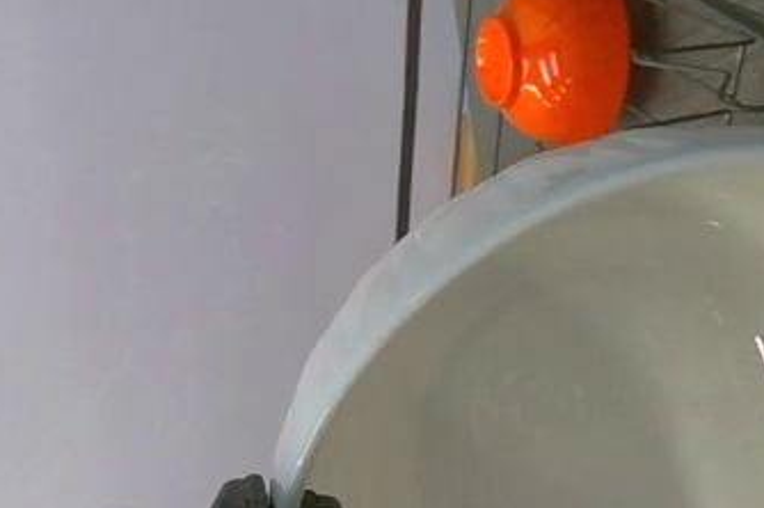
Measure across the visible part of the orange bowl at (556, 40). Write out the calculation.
Real size ~ 8.7 cm
Opposite edges: (476, 52), (630, 52)
Size in the image = 630 - 476 = 154 px
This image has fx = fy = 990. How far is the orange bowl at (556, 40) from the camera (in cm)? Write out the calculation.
Distance from the camera = focal length * real size / size in the image = 990 * 8.7 / 154 = 55.9 cm
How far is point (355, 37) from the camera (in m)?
0.89
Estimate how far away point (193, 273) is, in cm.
86.4
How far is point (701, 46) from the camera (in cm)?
52.5
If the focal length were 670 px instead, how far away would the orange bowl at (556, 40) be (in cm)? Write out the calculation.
Distance from the camera = focal length * real size / size in the image = 670 * 8.7 / 154 = 37.9 cm
